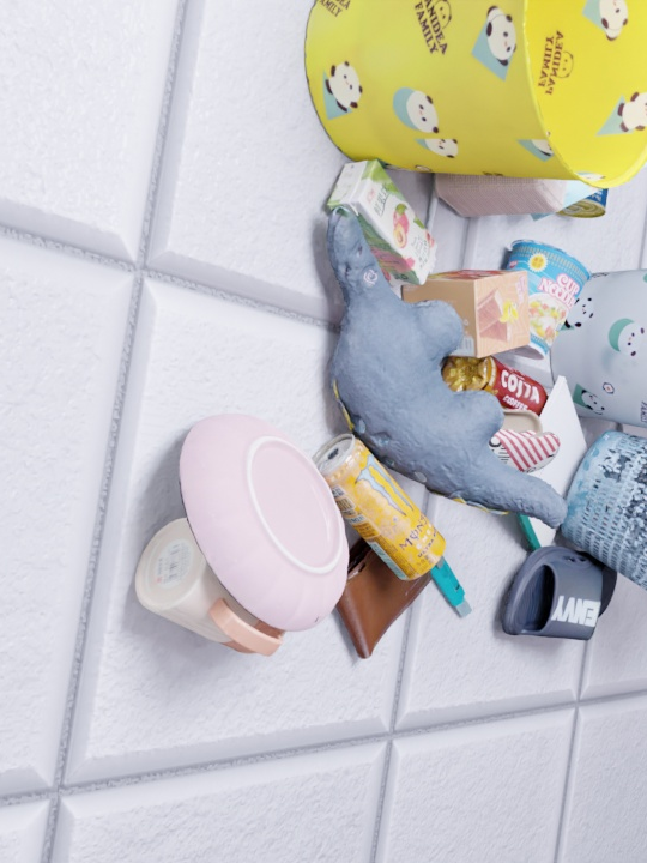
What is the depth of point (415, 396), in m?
0.973
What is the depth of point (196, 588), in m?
0.834
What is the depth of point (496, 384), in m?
1.187
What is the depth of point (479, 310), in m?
1.074
